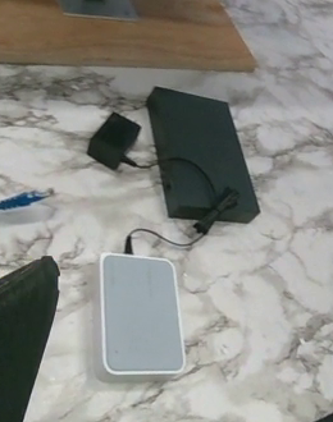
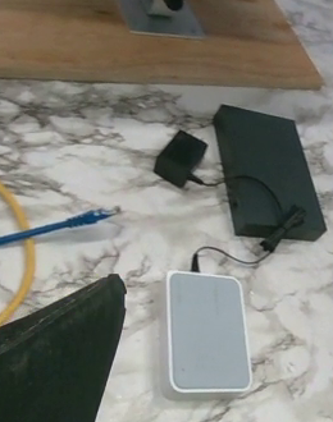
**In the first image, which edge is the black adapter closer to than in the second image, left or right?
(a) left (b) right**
a

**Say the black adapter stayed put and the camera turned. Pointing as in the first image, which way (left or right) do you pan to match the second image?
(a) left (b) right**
a

